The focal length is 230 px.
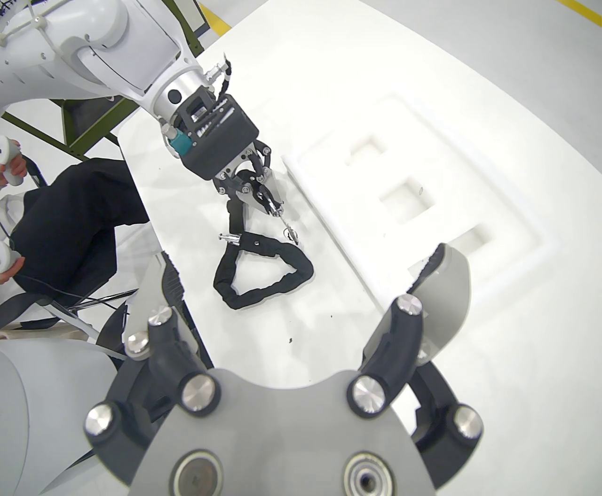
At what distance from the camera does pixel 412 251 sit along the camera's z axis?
10.66 inches

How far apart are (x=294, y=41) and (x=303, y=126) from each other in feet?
0.699

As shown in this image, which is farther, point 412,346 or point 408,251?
point 408,251

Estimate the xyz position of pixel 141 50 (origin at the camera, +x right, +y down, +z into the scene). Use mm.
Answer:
(-130, -165, 183)

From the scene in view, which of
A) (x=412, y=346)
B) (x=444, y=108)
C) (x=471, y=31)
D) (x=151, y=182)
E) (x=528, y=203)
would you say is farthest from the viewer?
(x=471, y=31)

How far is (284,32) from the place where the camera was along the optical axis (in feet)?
1.482

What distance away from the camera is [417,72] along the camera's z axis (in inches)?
13.69

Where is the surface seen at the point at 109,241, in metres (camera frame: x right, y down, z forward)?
(-0.549, 0.003, 0.662)

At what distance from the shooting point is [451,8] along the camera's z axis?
1083 millimetres

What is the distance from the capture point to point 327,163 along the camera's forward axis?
0.324 metres

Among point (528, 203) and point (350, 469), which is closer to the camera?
point (350, 469)

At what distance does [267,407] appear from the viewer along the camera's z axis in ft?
0.185

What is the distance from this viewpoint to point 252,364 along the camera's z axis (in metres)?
0.332

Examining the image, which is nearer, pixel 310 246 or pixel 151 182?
pixel 310 246

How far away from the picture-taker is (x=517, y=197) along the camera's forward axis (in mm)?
250

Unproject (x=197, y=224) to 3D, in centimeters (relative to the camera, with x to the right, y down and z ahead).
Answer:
(-17.4, -2.9, 41.4)

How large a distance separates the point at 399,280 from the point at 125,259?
4.550ft

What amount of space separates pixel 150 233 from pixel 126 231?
17.9cm

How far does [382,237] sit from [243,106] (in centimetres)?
37.1

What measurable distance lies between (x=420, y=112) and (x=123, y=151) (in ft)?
2.053

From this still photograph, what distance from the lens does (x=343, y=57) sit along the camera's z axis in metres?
0.395

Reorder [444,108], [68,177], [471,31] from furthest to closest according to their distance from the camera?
[471,31]
[68,177]
[444,108]

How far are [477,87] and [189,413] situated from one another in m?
0.493
